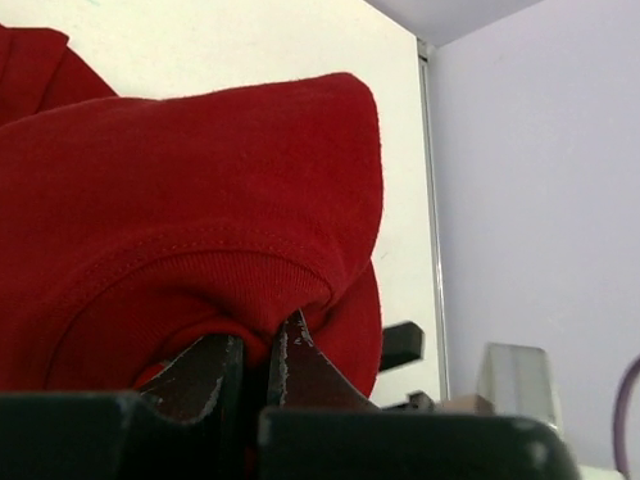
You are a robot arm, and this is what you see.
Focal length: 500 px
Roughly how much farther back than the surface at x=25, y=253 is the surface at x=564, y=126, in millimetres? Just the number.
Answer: 612
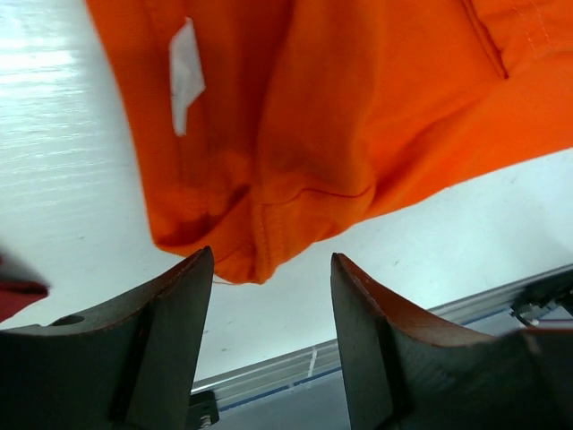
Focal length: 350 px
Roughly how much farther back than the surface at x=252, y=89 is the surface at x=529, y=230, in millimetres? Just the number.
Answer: 195
